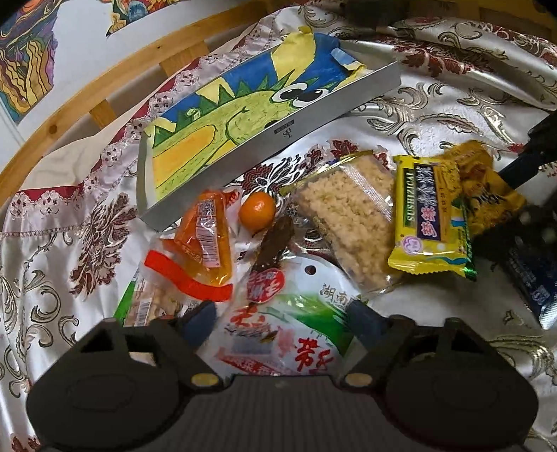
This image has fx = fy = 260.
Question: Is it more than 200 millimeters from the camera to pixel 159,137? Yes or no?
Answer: Yes.

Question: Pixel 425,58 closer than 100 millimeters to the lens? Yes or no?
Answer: No.

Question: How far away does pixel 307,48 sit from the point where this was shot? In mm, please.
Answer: About 386 millimeters.

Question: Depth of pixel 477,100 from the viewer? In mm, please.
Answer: About 240 millimeters.

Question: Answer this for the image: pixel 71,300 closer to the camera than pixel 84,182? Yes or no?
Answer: Yes.

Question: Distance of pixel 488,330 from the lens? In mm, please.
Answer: About 106 millimeters.

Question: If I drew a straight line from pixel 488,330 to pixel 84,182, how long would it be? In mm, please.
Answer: About 599 millimeters.

